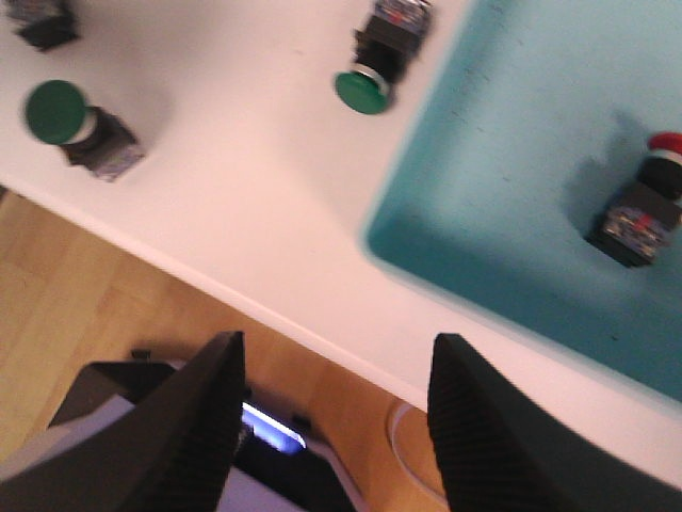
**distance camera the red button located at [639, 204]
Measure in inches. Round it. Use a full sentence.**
The red button located at [639, 204] appears at a camera distance of 12 in.

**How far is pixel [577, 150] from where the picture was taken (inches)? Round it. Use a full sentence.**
The range from the camera to pixel [577, 150] is 14 in.

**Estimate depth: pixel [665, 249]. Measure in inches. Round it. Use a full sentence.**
Pixel [665, 249] has a depth from the camera of 13 in.

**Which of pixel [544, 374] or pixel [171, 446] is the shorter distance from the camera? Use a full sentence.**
Comparing how far pixel [544, 374] and pixel [171, 446] are from the camera, the nearer is pixel [171, 446].

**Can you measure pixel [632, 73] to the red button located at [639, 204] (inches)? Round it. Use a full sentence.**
The distance separating pixel [632, 73] and the red button located at [639, 204] is roughly 4 in.

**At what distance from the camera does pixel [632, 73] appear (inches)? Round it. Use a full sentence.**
The photo places pixel [632, 73] at a depth of 14 in.

